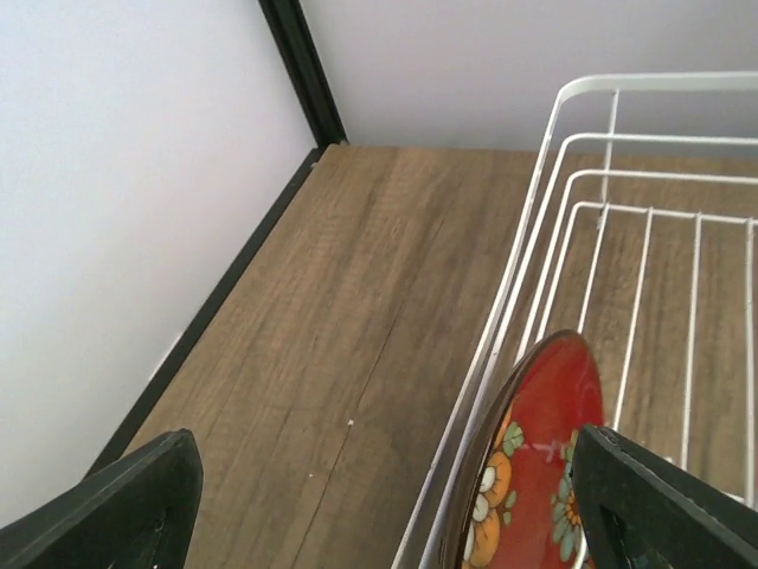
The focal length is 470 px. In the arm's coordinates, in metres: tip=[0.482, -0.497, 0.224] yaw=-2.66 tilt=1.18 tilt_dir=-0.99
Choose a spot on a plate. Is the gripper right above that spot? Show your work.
Plate: at (533, 485)
Going straight down, the gripper lands at: (441, 539)
Error right in the picture ≈ 0.033 m
Error up in the picture ≈ 0.029 m
Picture right, in the arm's axes = (cos(yaw), sin(yaw)) = (cos(-2.66), sin(-2.66)) = (-0.886, -0.463)
Picture up, in the arm's axes = (-sin(yaw), cos(yaw)) = (0.463, -0.886)
Move = error right * picture right + error up * picture up = 0.033 * (-0.886, -0.463) + 0.029 * (0.463, -0.886) = (-0.016, -0.041) m
New position = tip + move = (0.482, -0.497) + (-0.016, -0.041) = (0.466, -0.538) m
Length of the move = sqrt((-0.016)^2 + (-0.041)^2) = 0.044 m
Lined up (within 0.02 m)? 0.044 >= 0.02, so no
